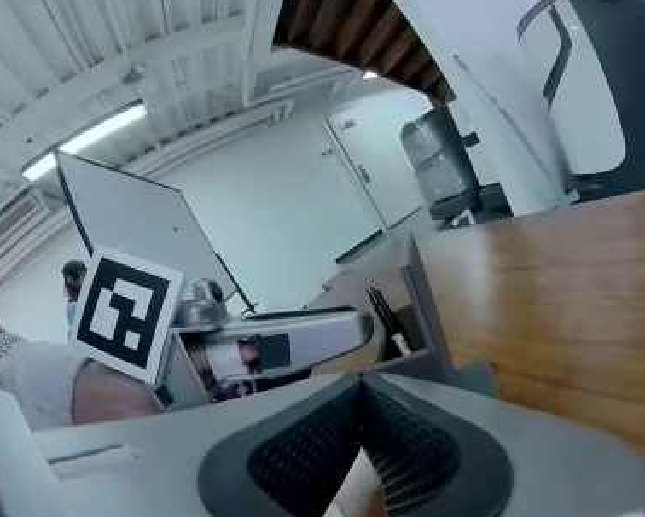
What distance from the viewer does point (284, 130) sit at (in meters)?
3.451

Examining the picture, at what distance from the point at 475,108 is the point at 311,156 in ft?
9.426

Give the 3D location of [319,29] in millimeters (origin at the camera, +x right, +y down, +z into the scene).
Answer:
(-99, -2131, 1920)

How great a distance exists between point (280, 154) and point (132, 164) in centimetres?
189.5

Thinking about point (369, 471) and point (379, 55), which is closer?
point (369, 471)

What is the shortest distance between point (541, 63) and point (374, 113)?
339.7 cm

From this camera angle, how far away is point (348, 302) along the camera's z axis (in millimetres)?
618

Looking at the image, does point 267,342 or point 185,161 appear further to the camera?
point 185,161

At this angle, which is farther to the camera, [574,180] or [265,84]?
[265,84]

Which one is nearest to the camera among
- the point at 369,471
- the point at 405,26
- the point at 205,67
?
the point at 369,471

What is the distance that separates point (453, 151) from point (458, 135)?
0.190 meters

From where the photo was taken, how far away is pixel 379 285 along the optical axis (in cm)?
61.3

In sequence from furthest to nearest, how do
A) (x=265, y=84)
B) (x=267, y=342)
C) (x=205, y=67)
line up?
(x=265, y=84)
(x=205, y=67)
(x=267, y=342)

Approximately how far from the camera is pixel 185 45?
1.572 m

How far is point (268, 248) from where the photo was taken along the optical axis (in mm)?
3421

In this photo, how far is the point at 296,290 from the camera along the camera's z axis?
349.6 centimetres

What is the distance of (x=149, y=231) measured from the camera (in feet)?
3.955

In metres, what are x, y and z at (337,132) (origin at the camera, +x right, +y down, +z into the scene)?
(0.181, -1.902, 3.623)

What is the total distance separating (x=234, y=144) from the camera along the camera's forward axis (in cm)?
330.0

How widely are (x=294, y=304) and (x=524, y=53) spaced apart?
3.411m

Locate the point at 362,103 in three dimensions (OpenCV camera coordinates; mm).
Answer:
(593, -2521, 3722)

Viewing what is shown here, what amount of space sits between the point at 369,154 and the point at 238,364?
404.0cm

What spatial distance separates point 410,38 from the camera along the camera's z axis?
1873 mm
